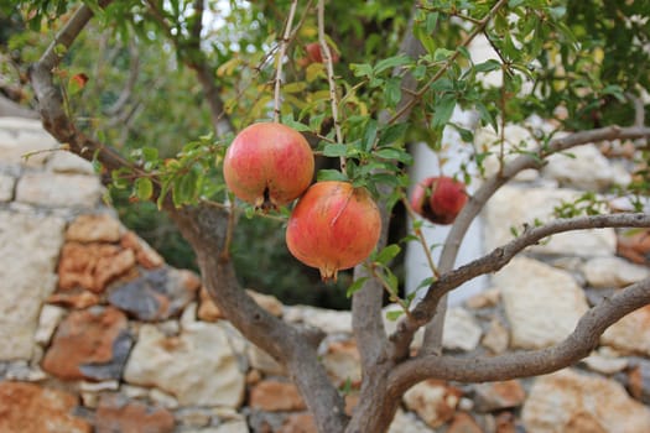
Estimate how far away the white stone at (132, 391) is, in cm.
188.9
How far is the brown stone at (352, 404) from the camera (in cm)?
201.0
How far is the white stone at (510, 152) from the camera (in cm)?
235.5
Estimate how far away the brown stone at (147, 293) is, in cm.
200.6
